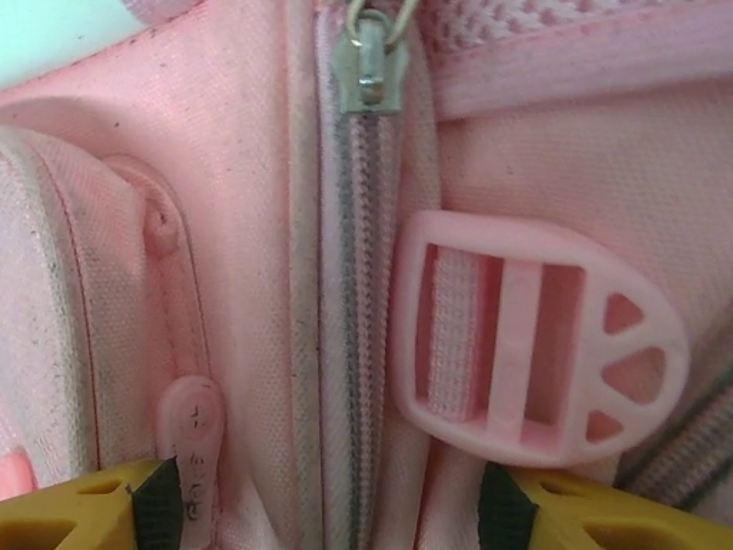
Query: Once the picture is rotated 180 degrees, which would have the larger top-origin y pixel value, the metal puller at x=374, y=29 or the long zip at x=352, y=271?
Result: the metal puller
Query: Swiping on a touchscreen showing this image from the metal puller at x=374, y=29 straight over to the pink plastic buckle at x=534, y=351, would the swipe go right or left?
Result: right
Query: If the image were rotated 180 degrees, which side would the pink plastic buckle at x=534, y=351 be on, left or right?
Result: left
